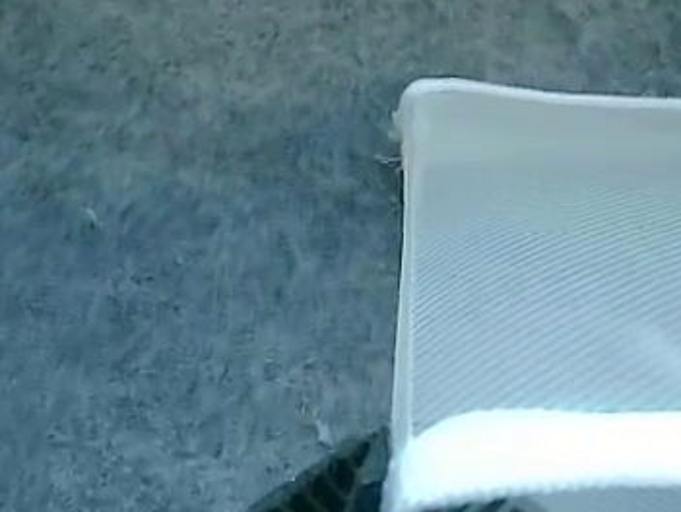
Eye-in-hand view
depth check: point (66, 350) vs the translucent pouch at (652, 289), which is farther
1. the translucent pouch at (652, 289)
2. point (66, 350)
2
